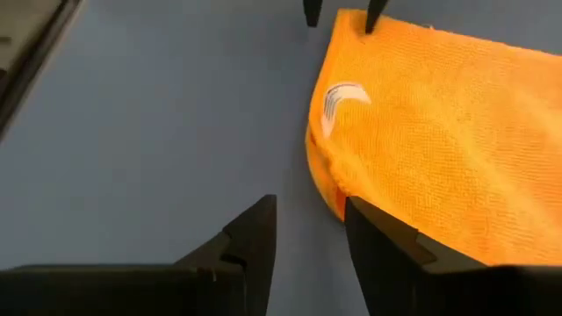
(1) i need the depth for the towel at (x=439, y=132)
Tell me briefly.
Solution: It's about 15.8 cm away.
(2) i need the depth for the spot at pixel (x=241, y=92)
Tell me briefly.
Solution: It's about 20.2 cm away.
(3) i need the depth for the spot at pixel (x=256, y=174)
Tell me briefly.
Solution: It's about 16.8 cm away.
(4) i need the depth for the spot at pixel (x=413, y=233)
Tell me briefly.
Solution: It's about 7.2 cm away.
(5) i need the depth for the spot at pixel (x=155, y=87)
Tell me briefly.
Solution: It's about 20.6 cm away.
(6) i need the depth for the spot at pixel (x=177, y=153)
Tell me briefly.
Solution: It's about 17.6 cm away.
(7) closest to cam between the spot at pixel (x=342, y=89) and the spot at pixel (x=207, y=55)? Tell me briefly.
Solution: The spot at pixel (x=342, y=89) sits closer.
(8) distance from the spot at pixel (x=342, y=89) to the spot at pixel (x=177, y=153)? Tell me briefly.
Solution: Estimated: 10.8 cm.
